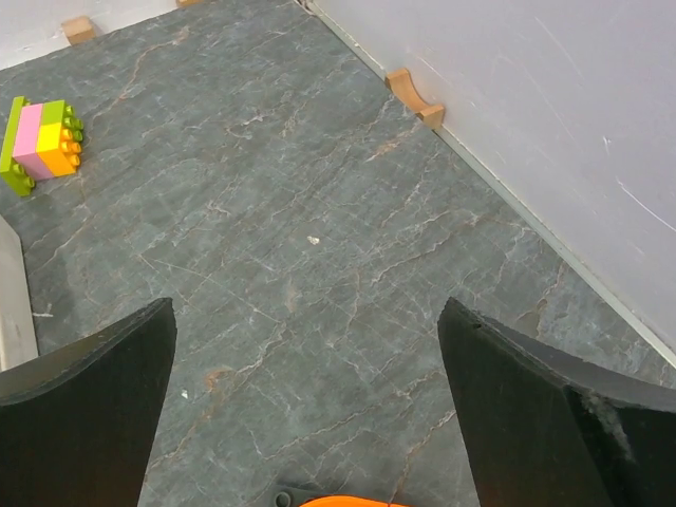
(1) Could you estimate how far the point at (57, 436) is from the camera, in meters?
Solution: 0.077
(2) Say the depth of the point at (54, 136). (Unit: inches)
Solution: 14.7
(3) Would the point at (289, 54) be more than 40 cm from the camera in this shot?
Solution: yes
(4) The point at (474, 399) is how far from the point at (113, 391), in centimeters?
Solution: 8.8
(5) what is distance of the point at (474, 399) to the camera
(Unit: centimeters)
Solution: 11.9
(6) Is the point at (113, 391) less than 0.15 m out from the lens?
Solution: yes
